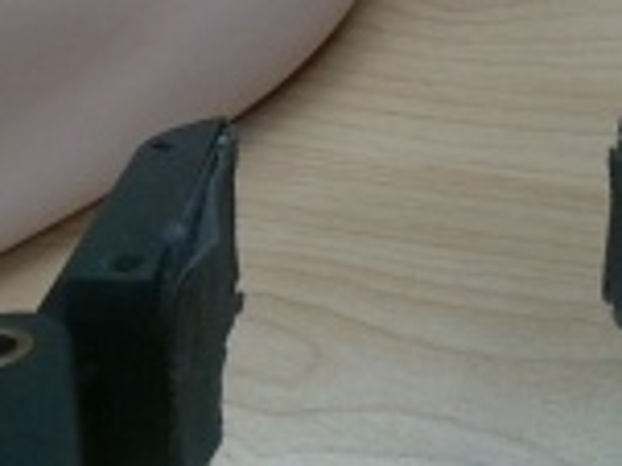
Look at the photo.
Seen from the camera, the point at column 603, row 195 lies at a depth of 16.6 centimeters.
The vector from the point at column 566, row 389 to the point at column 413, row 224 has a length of 4.3 centimeters.
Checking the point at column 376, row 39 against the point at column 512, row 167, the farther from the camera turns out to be the point at column 376, row 39.
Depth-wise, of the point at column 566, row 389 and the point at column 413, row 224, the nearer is the point at column 566, row 389.
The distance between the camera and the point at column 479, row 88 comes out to 18.9 centimeters.
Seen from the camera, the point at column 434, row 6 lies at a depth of 20.8 centimeters.
